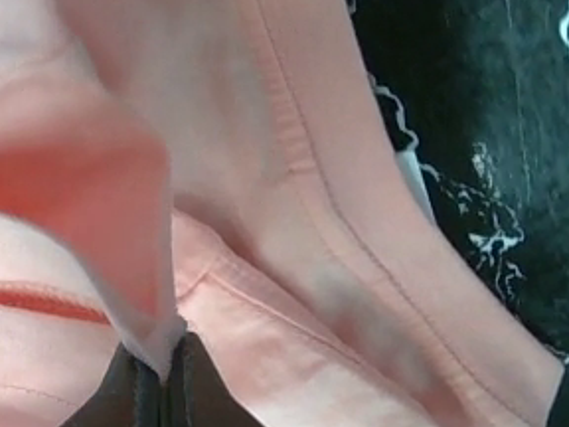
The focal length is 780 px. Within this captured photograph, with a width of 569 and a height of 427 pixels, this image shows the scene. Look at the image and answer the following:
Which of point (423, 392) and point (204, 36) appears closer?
point (204, 36)

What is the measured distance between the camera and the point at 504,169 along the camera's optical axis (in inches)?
8.13

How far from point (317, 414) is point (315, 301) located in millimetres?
33

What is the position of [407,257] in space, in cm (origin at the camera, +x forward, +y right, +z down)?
(21.2, 3.2, 1.2)

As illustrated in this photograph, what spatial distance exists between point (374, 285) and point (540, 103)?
2.43 inches

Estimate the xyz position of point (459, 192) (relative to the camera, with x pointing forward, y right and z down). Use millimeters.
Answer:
(210, 45, -5)

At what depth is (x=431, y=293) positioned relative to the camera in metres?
0.217

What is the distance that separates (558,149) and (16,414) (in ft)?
0.476

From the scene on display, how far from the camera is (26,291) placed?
0.156m

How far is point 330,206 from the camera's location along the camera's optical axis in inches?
8.15

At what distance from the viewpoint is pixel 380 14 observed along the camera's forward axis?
19.4cm

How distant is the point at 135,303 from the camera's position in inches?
5.76

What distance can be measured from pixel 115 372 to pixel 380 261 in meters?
0.110

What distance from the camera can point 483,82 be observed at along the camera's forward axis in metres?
0.198

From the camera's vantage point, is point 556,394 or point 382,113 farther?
point 556,394

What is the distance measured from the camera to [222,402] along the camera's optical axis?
0.345 ft

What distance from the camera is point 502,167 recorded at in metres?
0.207

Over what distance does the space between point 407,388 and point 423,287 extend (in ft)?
0.098

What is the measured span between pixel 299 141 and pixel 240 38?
0.030 metres

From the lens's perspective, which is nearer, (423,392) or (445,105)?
(445,105)

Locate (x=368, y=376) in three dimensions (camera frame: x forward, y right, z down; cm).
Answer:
(21.6, 2.3, 4.5)
